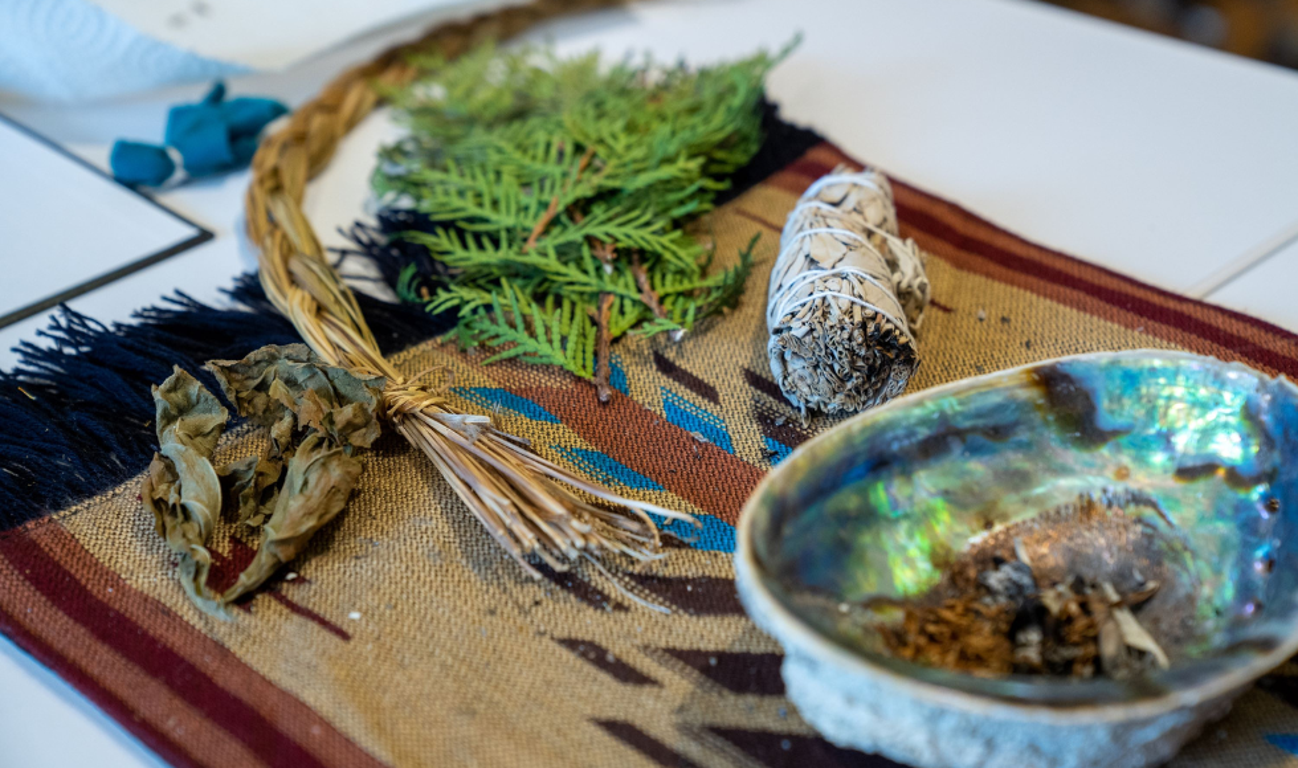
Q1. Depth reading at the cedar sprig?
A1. 43.3 cm

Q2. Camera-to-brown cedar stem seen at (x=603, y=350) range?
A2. 40.0 cm

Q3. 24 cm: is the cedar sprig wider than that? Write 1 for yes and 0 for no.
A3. 0

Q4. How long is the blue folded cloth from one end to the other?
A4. 7.0 cm

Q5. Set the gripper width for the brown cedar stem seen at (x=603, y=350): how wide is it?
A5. 0.4 cm

